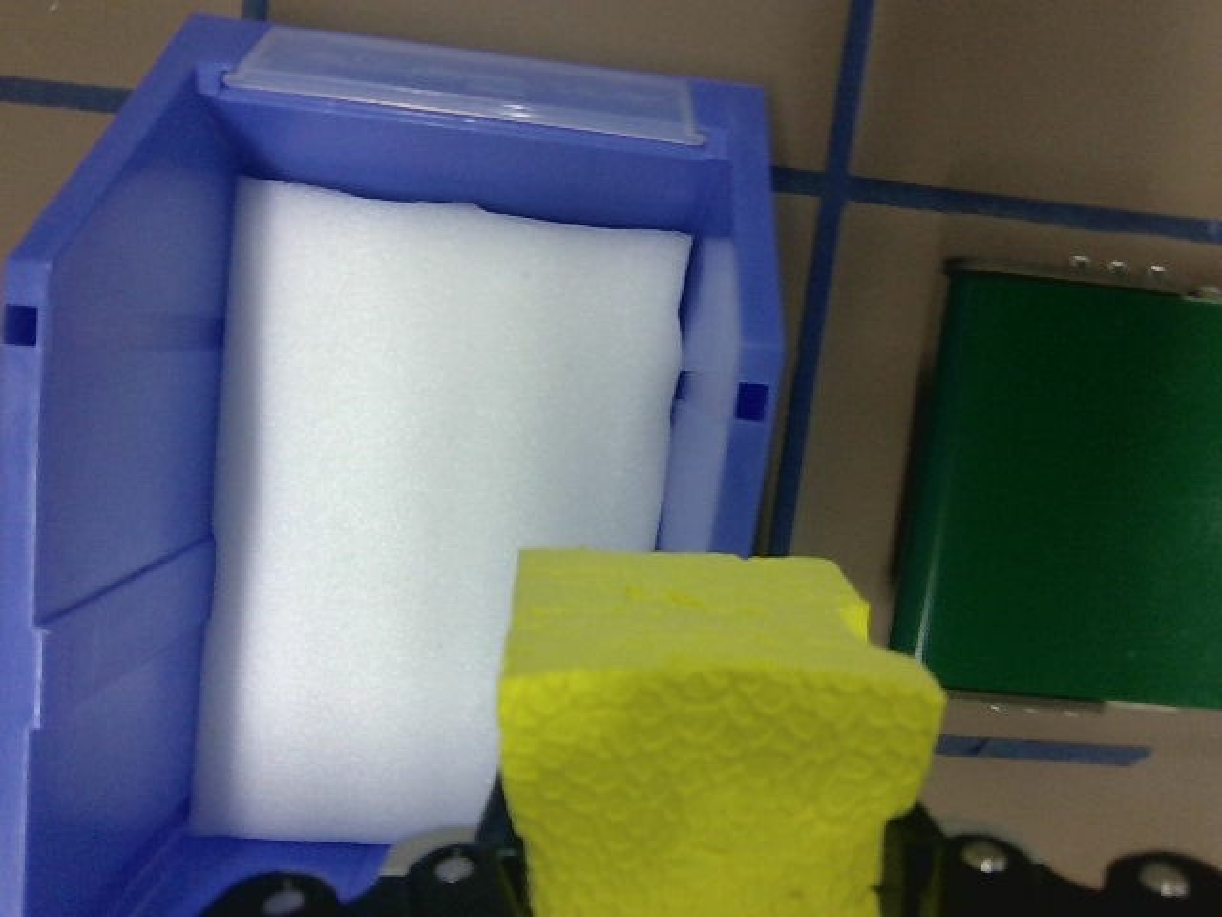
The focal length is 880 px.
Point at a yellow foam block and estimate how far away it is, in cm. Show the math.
Pixel: (715, 749)
Edge pixels: (503, 733), (934, 733)
Size in the image = 934 - 503 = 431 px
Actual size ~ 5.7 cm
Depth = focal length * actual size / size in the image = 880 * 5.7 / 431 = 11.6 cm
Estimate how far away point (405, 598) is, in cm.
34.2
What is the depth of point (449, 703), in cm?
34.7
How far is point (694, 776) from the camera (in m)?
0.117
